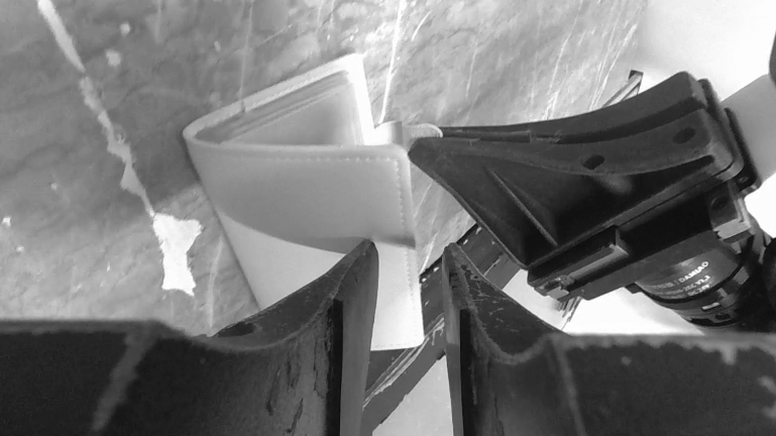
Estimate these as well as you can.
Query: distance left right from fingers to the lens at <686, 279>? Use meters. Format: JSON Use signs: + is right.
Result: {"right_m": 0.117}
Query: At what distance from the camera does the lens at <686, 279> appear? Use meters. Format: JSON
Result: {"answer_m": 0.184}
